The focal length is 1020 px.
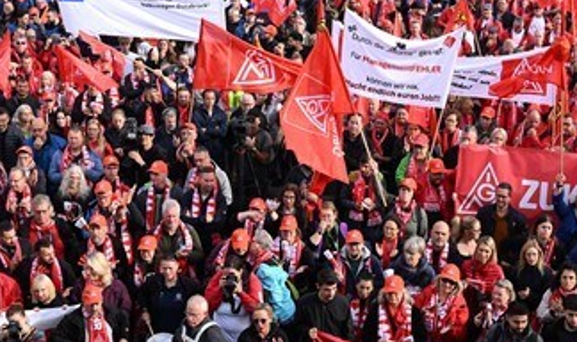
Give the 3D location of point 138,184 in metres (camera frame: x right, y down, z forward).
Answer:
(-1.57, 0.14, 10.65)

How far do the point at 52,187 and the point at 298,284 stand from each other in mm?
2873

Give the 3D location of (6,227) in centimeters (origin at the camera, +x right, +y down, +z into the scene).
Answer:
(-237, 47, 854)

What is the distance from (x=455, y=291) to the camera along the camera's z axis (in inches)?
309

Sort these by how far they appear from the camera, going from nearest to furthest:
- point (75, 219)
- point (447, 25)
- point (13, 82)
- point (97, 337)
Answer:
point (97, 337)
point (75, 219)
point (13, 82)
point (447, 25)

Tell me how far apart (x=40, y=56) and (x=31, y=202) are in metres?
4.84

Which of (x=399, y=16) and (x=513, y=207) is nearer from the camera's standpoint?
(x=513, y=207)

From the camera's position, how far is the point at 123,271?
9048 millimetres

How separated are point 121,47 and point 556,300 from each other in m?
8.47

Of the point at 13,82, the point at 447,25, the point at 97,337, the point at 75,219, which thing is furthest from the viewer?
the point at 447,25

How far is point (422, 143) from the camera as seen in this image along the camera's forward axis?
10.0m

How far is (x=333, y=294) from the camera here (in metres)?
7.86

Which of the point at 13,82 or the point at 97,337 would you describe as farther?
the point at 13,82

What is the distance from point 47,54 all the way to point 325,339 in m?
7.45

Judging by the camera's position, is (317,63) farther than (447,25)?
No

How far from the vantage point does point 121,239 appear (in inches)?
355

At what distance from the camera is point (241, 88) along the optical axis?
35.2ft

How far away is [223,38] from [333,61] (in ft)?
5.36

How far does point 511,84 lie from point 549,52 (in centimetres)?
57

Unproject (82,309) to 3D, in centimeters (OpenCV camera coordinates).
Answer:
(-154, 103, 766)

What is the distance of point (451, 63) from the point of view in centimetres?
1015

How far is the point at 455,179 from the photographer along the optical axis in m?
9.78

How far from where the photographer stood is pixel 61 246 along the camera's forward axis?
8926 millimetres
